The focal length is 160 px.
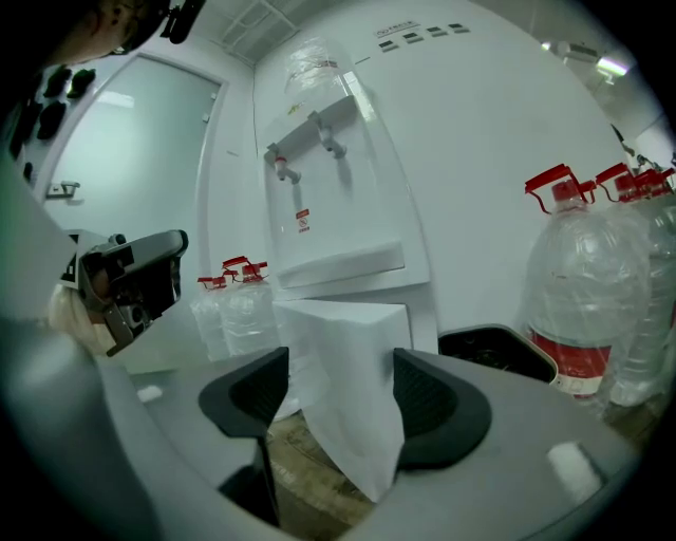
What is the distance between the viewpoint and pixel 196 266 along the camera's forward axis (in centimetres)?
67.2

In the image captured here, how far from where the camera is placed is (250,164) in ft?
2.773

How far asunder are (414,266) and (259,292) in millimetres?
408

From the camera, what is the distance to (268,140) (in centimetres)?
31.5

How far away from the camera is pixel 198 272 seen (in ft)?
2.202

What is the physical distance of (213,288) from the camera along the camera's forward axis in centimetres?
61.8

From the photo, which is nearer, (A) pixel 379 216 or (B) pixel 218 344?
(A) pixel 379 216

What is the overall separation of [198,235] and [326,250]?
84.7cm

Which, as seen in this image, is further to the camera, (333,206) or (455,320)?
(455,320)

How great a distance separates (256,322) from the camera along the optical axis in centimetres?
40.4

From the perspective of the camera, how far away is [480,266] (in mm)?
355

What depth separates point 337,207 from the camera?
0.889ft

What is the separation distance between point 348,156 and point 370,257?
0.193 meters

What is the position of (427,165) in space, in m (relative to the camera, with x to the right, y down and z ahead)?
(0.275, -0.316, 0.403)

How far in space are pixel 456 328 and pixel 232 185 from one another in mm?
1368

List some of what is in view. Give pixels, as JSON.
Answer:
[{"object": "door", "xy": [343, 370]}]

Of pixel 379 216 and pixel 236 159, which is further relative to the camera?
pixel 236 159

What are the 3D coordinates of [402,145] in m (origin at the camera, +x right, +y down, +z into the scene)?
(0.216, -0.408, 0.432)
